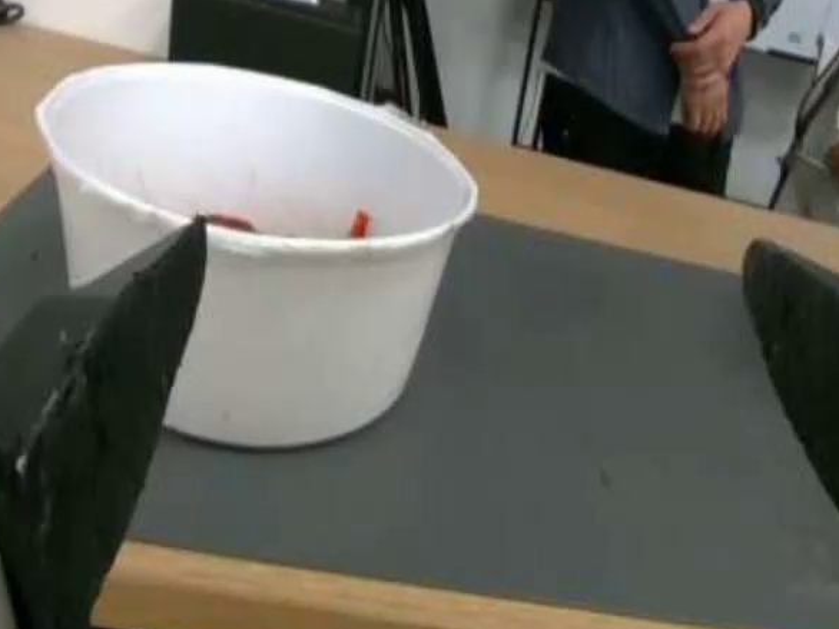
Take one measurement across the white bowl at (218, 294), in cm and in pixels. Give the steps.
Physical size ≈ 22.1 cm
Endpoints: (182, 431), (277, 78)
Size in the image = √((277 - 182)² + (431 - 78)²) = 366 px
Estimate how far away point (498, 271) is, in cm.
56.8
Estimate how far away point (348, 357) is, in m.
0.328
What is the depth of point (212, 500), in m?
0.306
